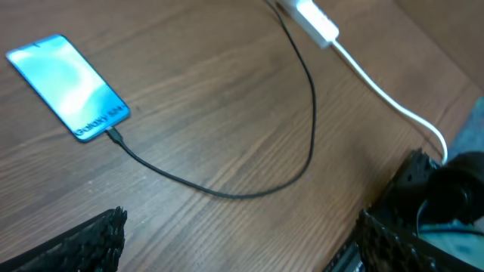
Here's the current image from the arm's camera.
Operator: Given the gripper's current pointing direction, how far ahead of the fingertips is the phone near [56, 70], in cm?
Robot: 26.2 centimeters more.
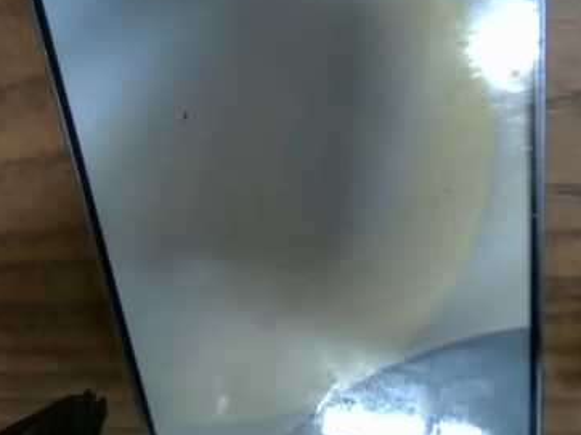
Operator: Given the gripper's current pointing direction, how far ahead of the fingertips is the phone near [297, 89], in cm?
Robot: 1.4 centimeters more.
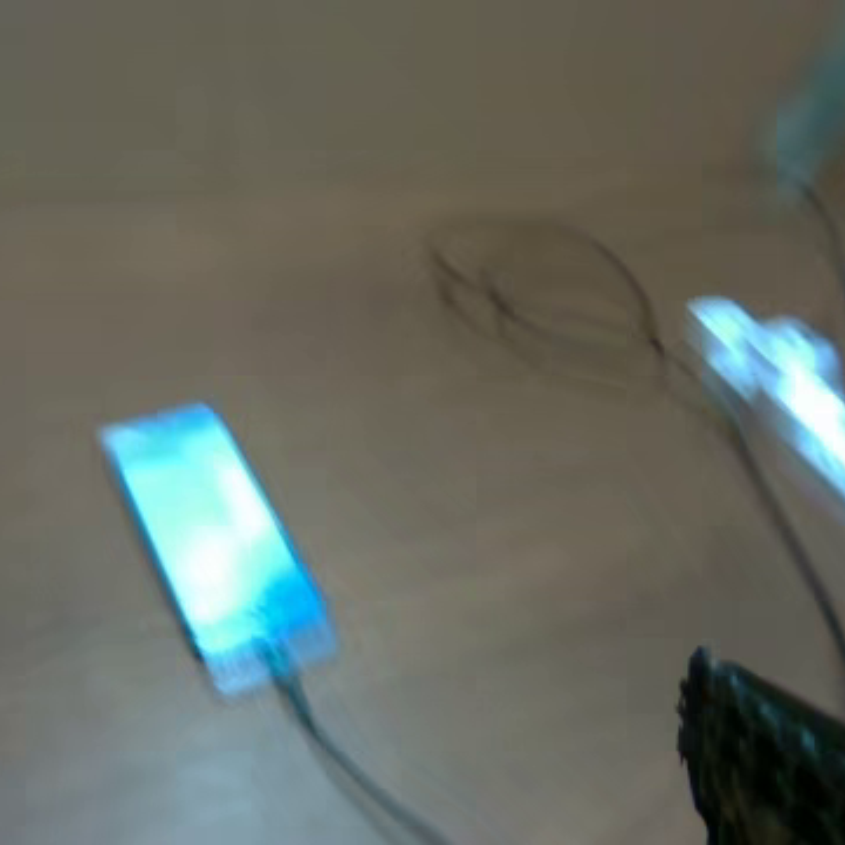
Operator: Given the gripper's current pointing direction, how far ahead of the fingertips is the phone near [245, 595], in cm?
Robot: 26.0 centimeters more.
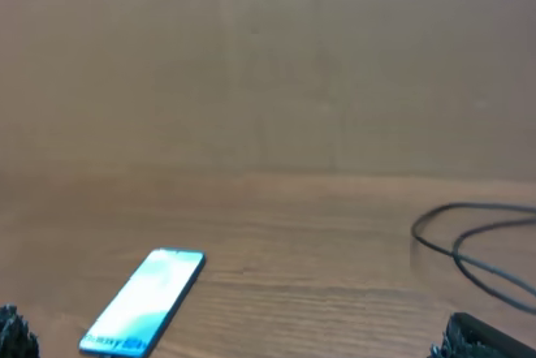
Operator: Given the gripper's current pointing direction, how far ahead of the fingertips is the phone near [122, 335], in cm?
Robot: 23.3 centimeters more.
